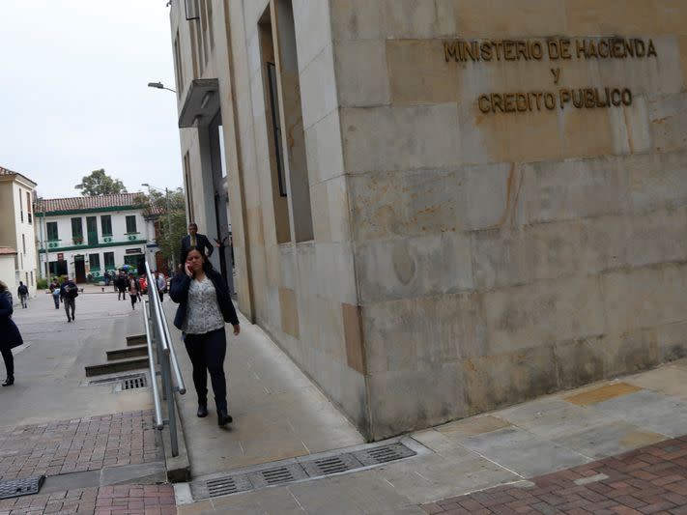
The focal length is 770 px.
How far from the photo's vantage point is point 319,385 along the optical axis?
845cm

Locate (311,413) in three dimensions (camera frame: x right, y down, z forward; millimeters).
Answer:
(-321, 1566, 7756)

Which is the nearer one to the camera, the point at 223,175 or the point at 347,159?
the point at 347,159

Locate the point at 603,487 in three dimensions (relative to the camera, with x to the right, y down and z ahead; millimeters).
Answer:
(1734, 1534, 5148)

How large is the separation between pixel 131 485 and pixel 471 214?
12.5 feet

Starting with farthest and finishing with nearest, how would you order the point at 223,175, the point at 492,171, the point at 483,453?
1. the point at 223,175
2. the point at 492,171
3. the point at 483,453

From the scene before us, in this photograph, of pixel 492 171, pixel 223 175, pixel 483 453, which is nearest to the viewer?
pixel 483 453

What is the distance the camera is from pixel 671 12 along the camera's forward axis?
8.13 m

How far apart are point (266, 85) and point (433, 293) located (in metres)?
4.79

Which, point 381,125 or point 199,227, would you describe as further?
point 199,227

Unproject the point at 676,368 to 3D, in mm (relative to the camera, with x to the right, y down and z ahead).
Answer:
(3309, 1103, 7663)

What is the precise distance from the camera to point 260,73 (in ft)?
35.1

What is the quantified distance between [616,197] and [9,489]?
6161mm

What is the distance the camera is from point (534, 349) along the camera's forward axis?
740 centimetres

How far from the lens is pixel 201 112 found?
57.1 feet

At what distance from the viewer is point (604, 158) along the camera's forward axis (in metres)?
7.76

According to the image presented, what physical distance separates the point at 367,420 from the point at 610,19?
15.5 feet

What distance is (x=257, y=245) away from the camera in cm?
1219

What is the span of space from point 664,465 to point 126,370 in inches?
347

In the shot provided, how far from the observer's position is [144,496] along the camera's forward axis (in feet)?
19.1

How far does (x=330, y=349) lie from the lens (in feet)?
25.7

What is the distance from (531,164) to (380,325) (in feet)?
7.28
